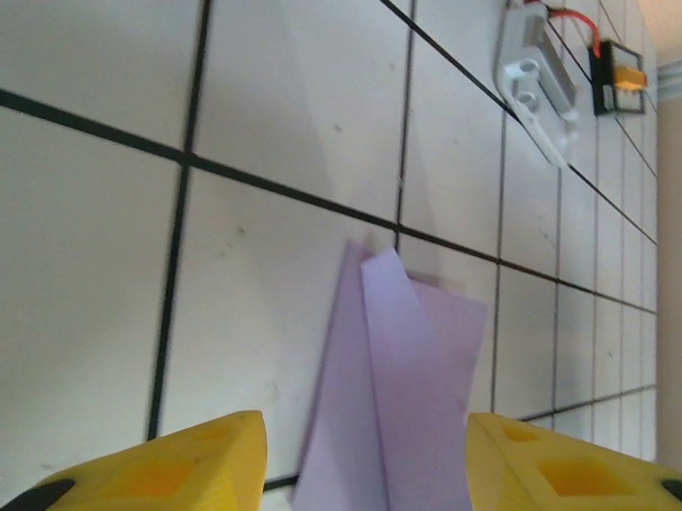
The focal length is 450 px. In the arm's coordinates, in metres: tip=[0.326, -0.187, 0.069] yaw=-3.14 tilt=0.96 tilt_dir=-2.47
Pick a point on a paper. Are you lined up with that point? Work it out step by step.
Paper: pixel (383, 476)
Spot straight below the gripper: (213, 394)
Gap right in the image ≈ 0.081 m
Gap up in the image ≈ -0.047 m
Image right, in the arm's axes = (cos(yaw), sin(yaw)) = (cos(-3.14), sin(-3.14)) = (-1.000, -0.002)
Image up, in the arm's axes = (-sin(yaw), cos(yaw)) = (0.002, -1.000)
Move = gap right · image right + gap up · image up = 0.081 · (-1.000, -0.002) + (-0.047) · (0.002, -1.000) = (-0.081, 0.047) m
Goal = tip + move = (0.326, -0.187) + (-0.081, 0.047) = (0.245, -0.140) m
Distance to move = √((-0.081)² + 0.047²) = 0.094 m
Lined up (within 0.02 m)? 0.094 ≥ 0.02, so no
